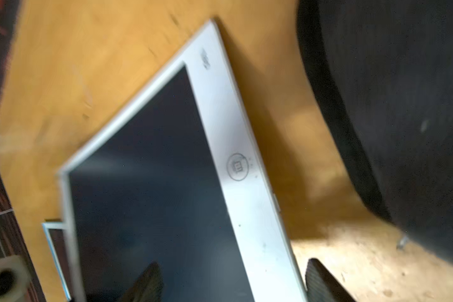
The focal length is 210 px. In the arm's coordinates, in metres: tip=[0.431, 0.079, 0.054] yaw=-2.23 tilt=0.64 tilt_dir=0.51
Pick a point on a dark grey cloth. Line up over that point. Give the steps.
Dark grey cloth: at (430, 111)
Spot straight below the gripper: (250, 244)
Gap right in the image: about 0.061 m
Gap up in the image: about 0.068 m
Image right, in the arm's axes = (cos(yaw), sin(yaw)) = (cos(-2.23), sin(-2.23)) = (-0.612, -0.790)
Image up, in the arm's axes = (-sin(yaw), cos(yaw)) = (0.790, -0.612)
Move = gap right * image right + gap up * image up = 0.061 * (-0.612, -0.790) + 0.068 * (0.790, -0.612) = (0.016, -0.090) m
New position = tip + move = (0.431, 0.079) + (0.016, -0.090) = (0.447, -0.011) m
Distance to move = sqrt(0.016^2 + (-0.090)^2) = 0.091 m
Lined up already (within 0.02 m)? 0.091 >= 0.02, so no
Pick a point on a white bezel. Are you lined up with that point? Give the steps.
White bezel: at (249, 210)
Spot straight below the gripper: (250, 244)
Gap right in the image: about -0.002 m
Gap up in the image: about 0.017 m
Image right, in the arm's axes = (cos(yaw), sin(yaw)) = (cos(-2.23), sin(-2.23)) = (-0.612, -0.790)
Image up, in the arm's axes = (-sin(yaw), cos(yaw)) = (0.790, -0.612)
Move = gap right * image right + gap up * image up = -0.002 * (-0.612, -0.790) + 0.017 * (0.790, -0.612) = (0.015, -0.009) m
New position = tip + move = (0.431, 0.079) + (0.015, -0.009) = (0.446, 0.070) m
Distance to move = sqrt(0.015^2 + (-0.009)^2) = 0.017 m
Lined up (within 0.02 m)? 0.017 < 0.02, so yes
